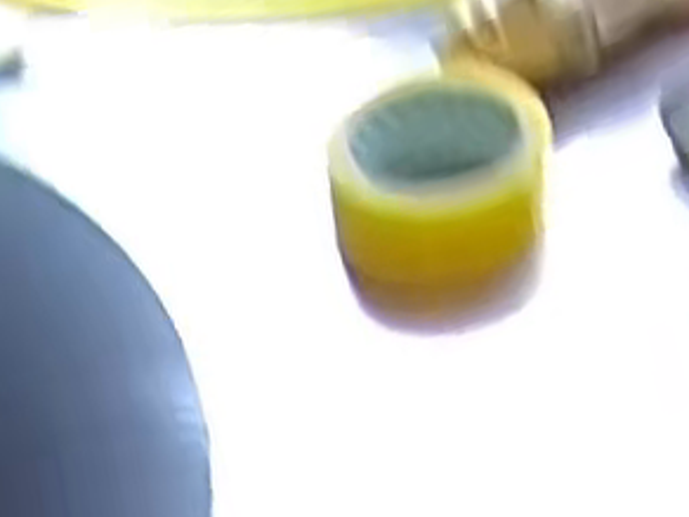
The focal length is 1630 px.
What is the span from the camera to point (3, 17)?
0.91 m

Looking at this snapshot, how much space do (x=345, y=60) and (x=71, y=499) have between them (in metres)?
0.35

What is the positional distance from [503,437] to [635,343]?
74 mm

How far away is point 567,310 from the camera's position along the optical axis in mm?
746

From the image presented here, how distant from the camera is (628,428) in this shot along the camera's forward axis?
0.73 metres

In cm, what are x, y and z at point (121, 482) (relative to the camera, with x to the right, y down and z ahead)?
(-8.2, 8.2, 59.9)

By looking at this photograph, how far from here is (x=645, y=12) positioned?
2.605 ft

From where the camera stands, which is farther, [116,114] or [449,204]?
[116,114]

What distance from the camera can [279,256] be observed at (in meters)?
0.78

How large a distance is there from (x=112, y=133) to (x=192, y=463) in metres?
0.27

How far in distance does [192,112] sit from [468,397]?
0.21m

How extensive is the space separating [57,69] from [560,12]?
0.27 meters

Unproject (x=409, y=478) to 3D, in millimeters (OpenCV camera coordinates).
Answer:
(30, 100, 738)

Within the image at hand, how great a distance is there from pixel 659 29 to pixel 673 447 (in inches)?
8.60

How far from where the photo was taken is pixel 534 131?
0.72m

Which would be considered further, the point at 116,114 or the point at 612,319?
the point at 116,114

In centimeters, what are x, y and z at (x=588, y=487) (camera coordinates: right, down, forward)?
(11.0, 10.2, 72.3)

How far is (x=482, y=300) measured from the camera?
2.376 feet

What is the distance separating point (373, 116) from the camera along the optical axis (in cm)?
73.3

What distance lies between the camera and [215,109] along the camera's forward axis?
33.14 inches
